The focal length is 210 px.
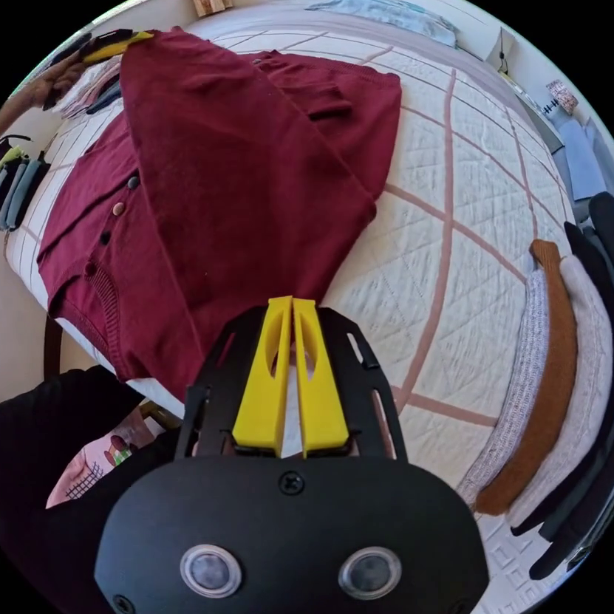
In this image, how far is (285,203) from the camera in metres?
0.159

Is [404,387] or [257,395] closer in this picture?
[257,395]

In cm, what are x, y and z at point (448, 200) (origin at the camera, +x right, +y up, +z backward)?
(14.6, 11.3, -17.2)

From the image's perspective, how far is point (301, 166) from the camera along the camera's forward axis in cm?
16.0

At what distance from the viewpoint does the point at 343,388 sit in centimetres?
7.3

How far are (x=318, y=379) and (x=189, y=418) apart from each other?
0.050 metres

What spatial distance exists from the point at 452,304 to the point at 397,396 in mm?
95

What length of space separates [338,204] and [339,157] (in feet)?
0.166

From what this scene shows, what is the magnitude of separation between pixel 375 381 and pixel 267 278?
0.110 meters

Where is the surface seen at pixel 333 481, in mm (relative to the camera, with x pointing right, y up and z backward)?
(8, -45, -41)

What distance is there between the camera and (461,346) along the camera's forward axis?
0.511ft

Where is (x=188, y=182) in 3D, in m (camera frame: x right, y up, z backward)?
(-0.104, 0.116, -0.151)

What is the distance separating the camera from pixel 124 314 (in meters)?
0.148

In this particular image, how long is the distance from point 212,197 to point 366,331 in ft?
0.557

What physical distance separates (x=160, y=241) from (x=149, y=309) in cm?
6.1

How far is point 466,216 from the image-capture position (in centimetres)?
17.1

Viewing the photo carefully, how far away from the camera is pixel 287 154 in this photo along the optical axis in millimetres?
161

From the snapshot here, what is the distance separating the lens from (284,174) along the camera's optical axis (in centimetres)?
16.1

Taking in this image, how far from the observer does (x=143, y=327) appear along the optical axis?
5.73 inches

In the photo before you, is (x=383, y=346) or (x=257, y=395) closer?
(x=257, y=395)

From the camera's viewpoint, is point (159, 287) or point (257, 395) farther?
point (159, 287)
